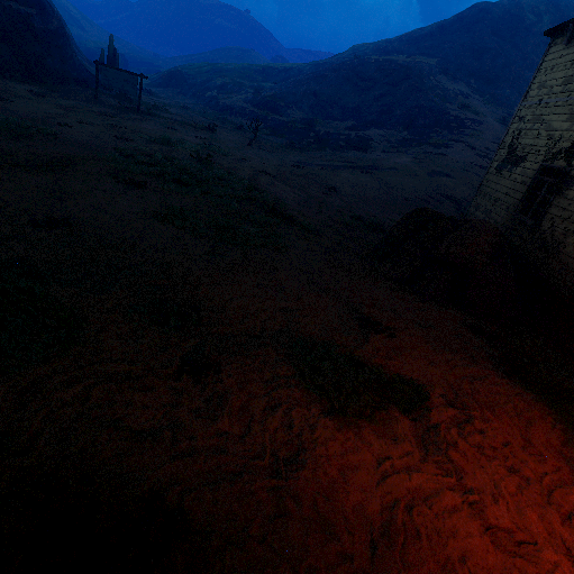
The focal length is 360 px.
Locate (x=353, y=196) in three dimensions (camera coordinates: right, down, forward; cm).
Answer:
(304, -426, 1660)

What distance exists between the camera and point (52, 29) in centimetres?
2324

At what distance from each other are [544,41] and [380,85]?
2238 cm

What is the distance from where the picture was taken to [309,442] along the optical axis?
366cm

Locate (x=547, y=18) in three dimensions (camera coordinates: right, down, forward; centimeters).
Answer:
(3107, -3217, 4238)

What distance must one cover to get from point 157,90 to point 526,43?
45201 mm

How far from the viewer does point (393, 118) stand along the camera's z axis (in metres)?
31.5

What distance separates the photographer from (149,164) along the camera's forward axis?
455 inches

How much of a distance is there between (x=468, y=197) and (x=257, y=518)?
68.1 feet

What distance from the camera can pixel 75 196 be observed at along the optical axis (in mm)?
7571

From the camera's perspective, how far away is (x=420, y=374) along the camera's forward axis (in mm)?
5294

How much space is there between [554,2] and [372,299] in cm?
5977

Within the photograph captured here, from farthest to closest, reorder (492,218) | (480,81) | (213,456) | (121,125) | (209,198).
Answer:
(480,81) > (121,125) > (492,218) > (209,198) > (213,456)

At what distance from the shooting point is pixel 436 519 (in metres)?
3.29

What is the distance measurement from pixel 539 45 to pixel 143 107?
147 ft

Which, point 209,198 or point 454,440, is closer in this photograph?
point 454,440

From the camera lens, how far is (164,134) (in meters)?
16.1

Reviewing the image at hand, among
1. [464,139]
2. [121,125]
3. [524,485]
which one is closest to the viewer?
[524,485]

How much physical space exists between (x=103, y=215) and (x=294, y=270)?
3.99 meters

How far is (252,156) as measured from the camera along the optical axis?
18.8 m

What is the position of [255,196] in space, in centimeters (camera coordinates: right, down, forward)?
(-106, -301, 1170)

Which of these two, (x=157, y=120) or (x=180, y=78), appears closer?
(x=157, y=120)
